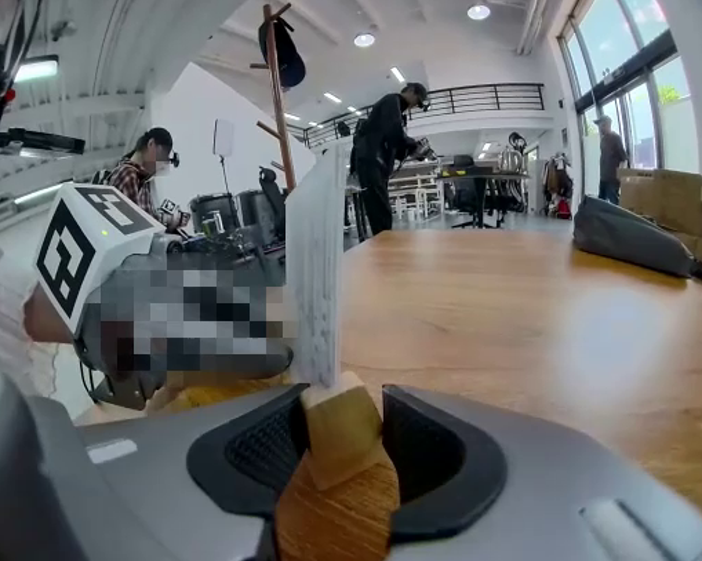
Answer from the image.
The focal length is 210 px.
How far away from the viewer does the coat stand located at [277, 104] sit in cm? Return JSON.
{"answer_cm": 53.5}
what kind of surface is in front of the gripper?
a wooden tabletop
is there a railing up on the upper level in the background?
yes, a black one
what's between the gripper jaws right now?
a wooden piece, like a handle
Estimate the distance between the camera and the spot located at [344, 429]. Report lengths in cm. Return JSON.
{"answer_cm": 9.2}
